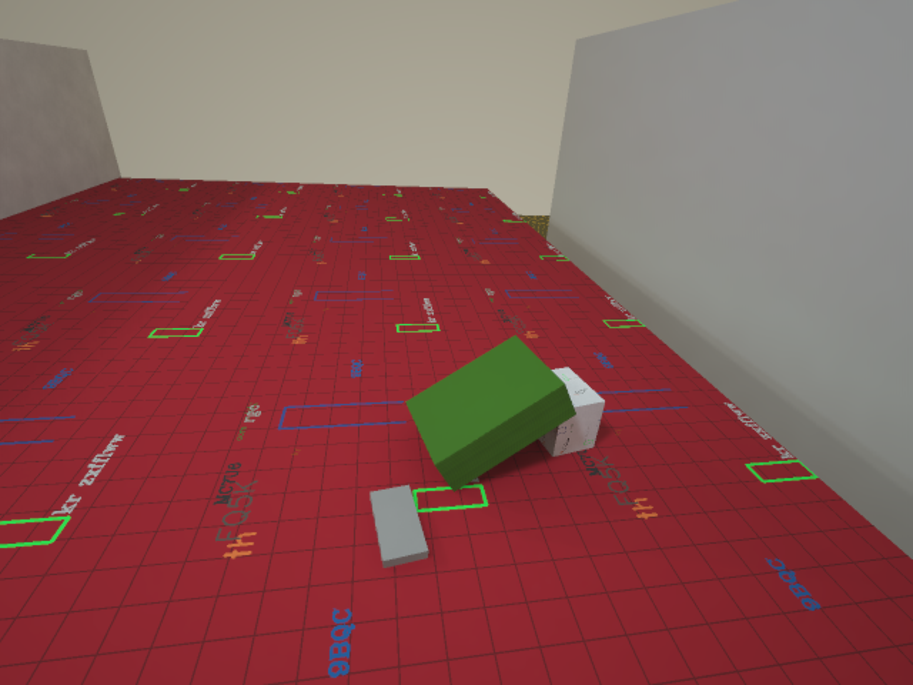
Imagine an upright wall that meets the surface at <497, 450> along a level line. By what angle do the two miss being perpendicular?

about 90 deg

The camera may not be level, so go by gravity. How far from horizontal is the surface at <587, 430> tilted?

about 90 deg

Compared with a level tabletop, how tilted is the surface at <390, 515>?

about 0 deg

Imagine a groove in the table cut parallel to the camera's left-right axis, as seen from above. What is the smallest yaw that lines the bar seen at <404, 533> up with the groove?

about 73 deg

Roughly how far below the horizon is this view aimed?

about 28 deg

